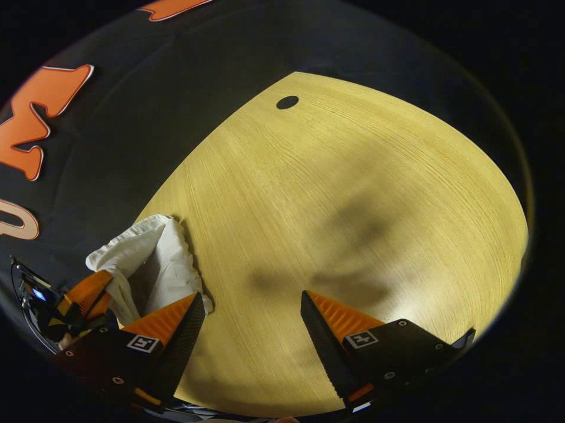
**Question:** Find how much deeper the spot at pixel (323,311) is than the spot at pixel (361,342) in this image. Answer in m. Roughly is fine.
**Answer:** roughly 0.05 metres

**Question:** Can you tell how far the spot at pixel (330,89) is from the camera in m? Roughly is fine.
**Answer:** roughly 0.36 metres

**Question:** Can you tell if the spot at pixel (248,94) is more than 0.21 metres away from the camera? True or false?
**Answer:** true

